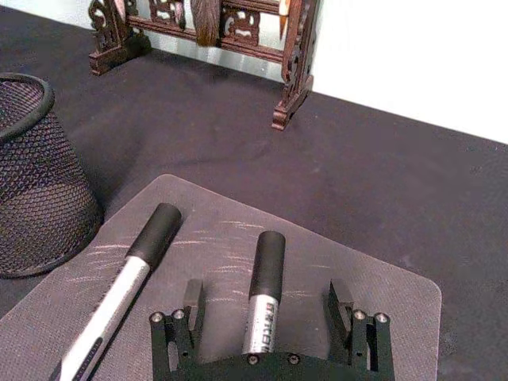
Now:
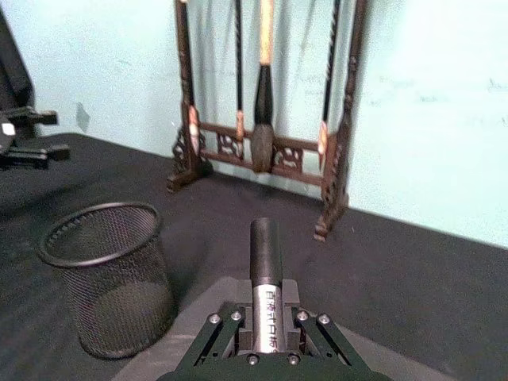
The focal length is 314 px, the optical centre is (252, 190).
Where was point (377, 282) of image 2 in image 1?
[340, 175]
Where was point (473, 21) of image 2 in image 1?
out of view
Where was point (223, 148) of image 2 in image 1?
[158, 12]
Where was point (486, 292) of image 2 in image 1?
[452, 181]
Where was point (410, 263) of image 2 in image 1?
[377, 153]
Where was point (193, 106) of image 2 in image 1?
out of view
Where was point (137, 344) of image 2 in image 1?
[50, 258]
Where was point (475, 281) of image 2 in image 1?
[443, 170]
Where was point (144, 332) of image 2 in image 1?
[58, 244]
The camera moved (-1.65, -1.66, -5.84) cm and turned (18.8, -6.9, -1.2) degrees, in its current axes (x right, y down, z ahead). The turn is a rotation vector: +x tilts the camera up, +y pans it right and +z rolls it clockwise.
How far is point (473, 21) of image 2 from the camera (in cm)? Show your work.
Same point in image 1: out of view, so can't triangulate
Depth ~ 30.8 cm
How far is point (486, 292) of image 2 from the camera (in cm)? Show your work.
Same point in image 1: (452, 181)
Lens distortion: small
With the camera's turn undone = (452, 181) rotated by (-18.8, 6.9, 1.2) degrees = (522, 297)
Parallax in x = 522 - 486 = 36 px
Pixels from centre = 522 - 252 = 270 px
Depth = (focal length * move right - pixels from centre * move ahead) / parallax = (314 * (-1.65) - 270 * (-5.84)) / 36 = (-518.1 - (-1576.8)) / 36 = 1058.7 / 36 = 29.4 cm
